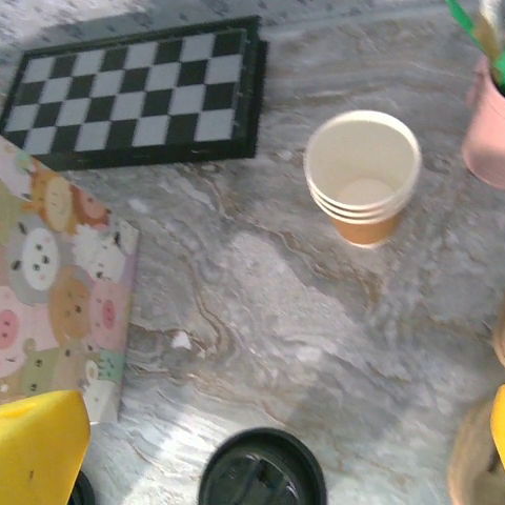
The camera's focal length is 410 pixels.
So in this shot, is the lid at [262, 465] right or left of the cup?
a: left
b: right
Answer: a: left
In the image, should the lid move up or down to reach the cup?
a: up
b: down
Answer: a: up
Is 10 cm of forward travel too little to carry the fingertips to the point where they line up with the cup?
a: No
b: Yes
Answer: b: Yes
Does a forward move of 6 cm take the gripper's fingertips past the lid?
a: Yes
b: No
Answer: b: No
